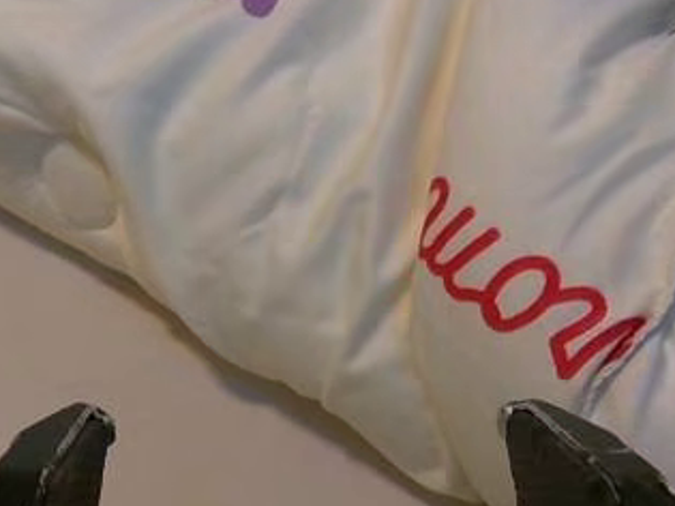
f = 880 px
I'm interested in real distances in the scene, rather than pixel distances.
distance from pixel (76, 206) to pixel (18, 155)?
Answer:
2.8 centimetres
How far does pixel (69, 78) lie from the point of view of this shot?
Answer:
28.3 centimetres
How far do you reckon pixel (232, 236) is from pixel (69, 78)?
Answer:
7.4 centimetres
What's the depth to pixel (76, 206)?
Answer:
31.7 centimetres
